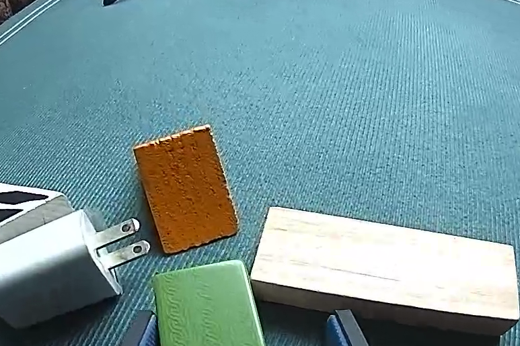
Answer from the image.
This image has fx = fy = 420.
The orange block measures 3.0 cm across.
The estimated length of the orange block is 4.2 cm.
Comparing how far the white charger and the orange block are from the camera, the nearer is the white charger.
